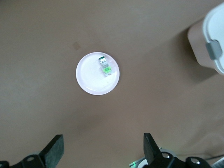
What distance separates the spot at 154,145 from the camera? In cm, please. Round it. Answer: It's 12 cm away.
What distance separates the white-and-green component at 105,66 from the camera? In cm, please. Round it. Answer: It's 56 cm away.
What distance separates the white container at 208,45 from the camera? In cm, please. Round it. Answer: It's 45 cm away.
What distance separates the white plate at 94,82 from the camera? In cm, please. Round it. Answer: It's 60 cm away.
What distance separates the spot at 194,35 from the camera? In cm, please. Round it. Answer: It's 51 cm away.
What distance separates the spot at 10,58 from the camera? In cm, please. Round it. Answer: It's 56 cm away.
